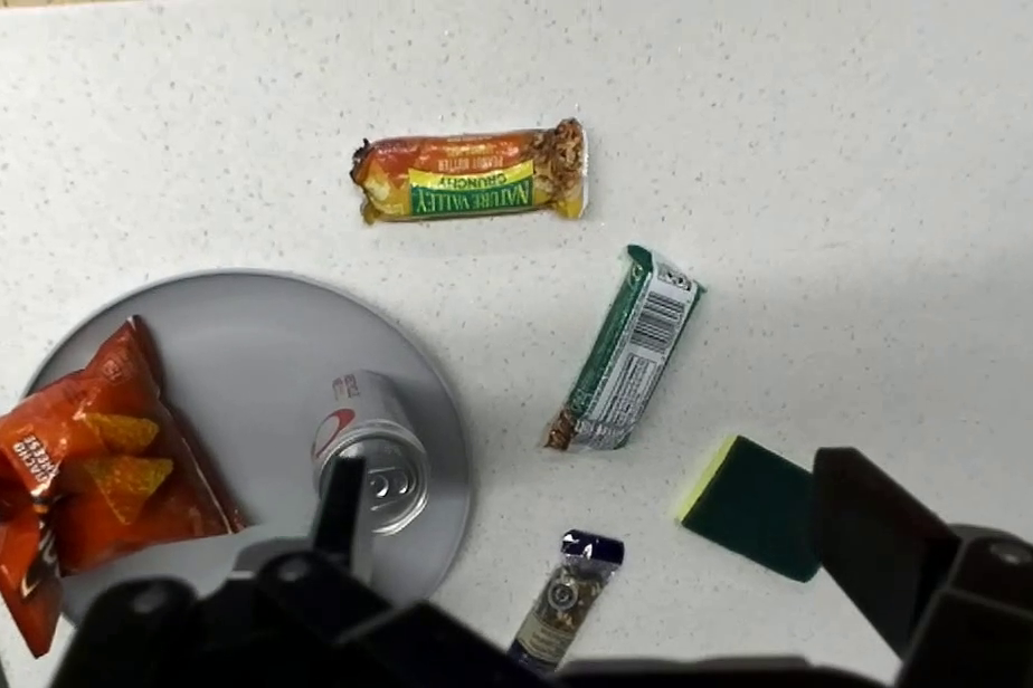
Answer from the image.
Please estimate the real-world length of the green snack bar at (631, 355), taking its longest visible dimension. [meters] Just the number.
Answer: 0.122
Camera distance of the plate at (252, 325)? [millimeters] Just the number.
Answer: 461
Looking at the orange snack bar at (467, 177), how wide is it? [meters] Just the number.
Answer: 0.043
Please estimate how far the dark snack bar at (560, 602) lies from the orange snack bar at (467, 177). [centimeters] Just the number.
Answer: 28.7
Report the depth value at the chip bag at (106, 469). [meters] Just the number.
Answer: 0.425
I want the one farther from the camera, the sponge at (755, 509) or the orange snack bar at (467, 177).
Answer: sponge
